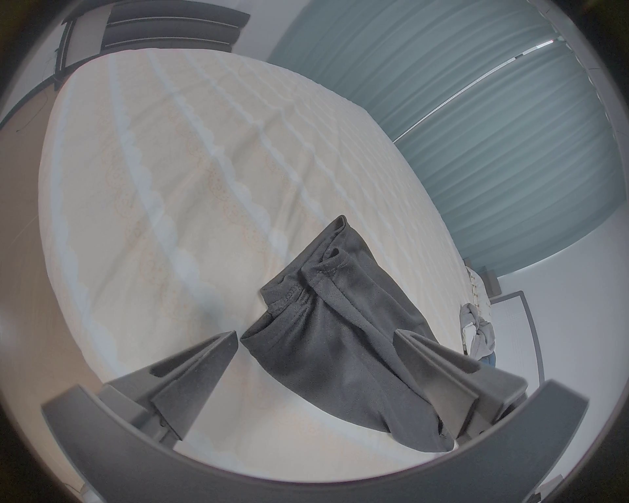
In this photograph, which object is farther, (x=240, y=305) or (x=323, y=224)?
(x=323, y=224)

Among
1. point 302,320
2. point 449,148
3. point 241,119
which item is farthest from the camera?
point 449,148

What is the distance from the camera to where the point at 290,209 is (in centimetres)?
17.6

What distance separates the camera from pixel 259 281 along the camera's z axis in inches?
5.05

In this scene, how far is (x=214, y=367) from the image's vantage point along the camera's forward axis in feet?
0.206

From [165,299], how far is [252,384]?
0.262 ft

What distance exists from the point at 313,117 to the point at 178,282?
0.403 meters

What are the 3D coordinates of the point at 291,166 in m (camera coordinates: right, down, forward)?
(-0.029, -0.110, 0.204)

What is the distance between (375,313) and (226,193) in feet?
0.642

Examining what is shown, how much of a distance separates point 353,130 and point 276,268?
53.6 cm

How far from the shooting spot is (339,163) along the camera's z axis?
288 millimetres

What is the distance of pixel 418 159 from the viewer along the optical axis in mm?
1144

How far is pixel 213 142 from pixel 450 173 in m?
1.582

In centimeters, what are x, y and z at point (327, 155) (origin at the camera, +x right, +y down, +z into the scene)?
(2.3, -16.9, 27.3)

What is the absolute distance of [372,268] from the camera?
0.207 meters

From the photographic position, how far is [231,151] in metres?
0.151

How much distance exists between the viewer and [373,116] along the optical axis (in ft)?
3.803

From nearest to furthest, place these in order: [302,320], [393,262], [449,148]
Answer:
[302,320] → [393,262] → [449,148]

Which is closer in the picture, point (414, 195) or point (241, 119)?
point (241, 119)

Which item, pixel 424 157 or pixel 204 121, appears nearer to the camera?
pixel 204 121

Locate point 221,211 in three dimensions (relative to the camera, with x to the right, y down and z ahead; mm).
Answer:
(-76, -34, 128)

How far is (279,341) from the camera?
4.46 inches

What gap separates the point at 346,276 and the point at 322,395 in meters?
0.109
